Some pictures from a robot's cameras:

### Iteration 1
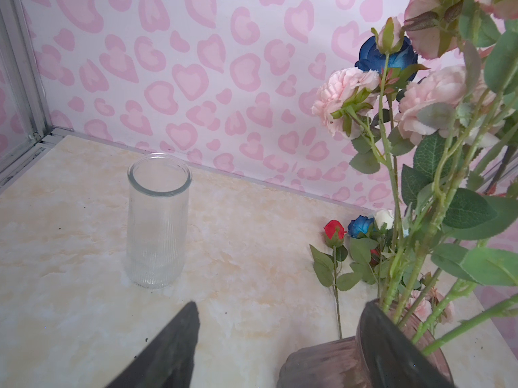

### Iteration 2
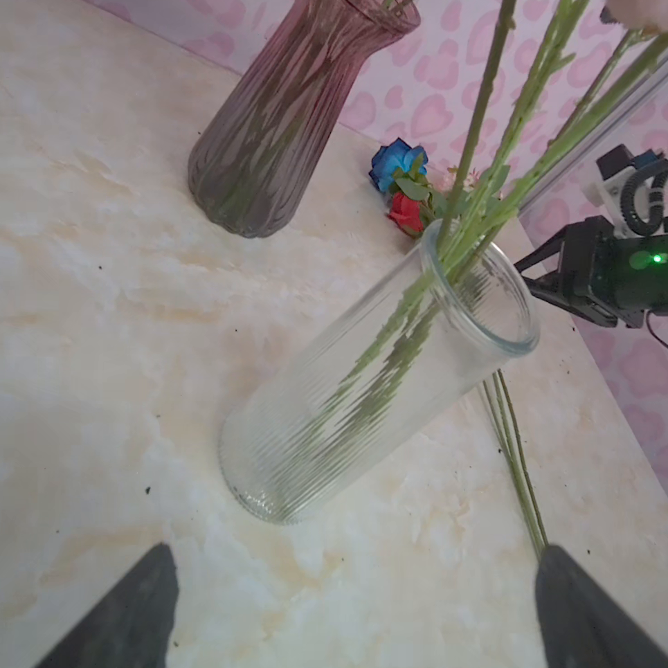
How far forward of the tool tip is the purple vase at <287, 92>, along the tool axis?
~31.1 cm
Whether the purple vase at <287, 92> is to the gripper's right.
no
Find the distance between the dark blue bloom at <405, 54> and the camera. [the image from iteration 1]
~24.7 cm
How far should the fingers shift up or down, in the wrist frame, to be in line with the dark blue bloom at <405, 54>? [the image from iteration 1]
9.7 cm up
